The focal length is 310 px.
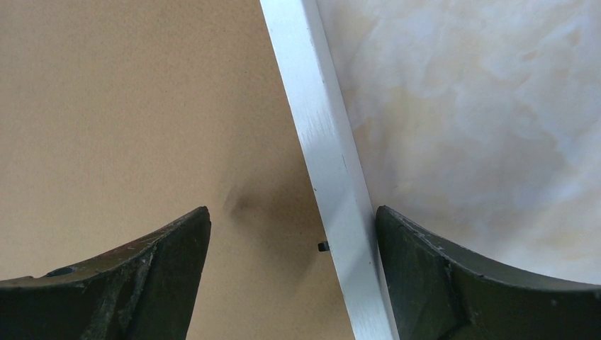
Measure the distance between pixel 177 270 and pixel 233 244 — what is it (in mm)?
69

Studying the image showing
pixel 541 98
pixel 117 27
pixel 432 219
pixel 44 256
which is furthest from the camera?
pixel 44 256

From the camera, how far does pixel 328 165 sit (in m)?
0.129

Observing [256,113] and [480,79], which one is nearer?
[480,79]

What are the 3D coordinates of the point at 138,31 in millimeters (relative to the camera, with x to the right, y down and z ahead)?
(-96, -83, 179)

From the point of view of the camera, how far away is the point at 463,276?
2.87 inches

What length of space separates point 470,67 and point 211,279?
178mm

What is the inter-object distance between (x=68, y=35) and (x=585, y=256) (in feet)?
1.007

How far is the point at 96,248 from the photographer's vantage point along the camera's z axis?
226 millimetres

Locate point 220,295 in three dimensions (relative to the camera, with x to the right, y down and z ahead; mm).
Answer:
(-50, 76, 189)

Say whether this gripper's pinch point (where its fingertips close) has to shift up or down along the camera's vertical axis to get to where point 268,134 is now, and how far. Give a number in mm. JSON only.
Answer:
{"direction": "up", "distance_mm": 40}

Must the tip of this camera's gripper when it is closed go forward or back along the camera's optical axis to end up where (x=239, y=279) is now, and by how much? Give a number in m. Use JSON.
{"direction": "forward", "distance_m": 0.031}

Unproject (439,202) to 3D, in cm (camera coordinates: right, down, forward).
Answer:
(6.4, 1.4, 14.1)

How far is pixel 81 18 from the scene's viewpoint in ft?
0.635

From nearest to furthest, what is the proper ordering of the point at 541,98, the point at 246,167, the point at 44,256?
the point at 541,98 < the point at 246,167 < the point at 44,256

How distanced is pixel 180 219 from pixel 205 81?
0.080 metres

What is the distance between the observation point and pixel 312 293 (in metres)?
0.163

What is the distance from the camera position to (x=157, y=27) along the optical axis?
17.4 cm

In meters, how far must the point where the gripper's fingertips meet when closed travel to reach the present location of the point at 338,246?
0.028

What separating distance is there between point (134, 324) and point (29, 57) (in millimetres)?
237

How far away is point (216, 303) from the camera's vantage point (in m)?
0.192

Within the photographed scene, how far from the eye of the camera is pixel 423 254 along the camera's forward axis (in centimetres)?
9.4

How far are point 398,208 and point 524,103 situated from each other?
67 mm

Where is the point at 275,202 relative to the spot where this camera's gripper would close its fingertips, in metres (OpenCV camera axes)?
(-0.009, -0.004, 0.012)

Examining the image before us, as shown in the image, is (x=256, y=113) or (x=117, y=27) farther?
(x=117, y=27)

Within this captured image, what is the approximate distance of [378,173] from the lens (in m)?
0.148
